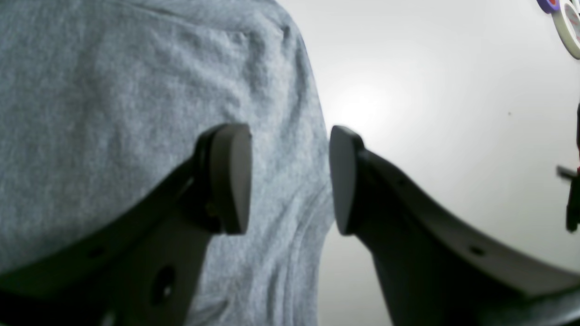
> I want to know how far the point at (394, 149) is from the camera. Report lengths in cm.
27.2 centimeters
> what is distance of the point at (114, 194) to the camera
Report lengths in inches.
7.3 inches
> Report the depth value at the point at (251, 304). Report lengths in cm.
20.5 centimeters
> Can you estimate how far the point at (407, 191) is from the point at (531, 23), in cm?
47.9 centimeters
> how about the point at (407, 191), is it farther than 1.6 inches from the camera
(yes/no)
yes
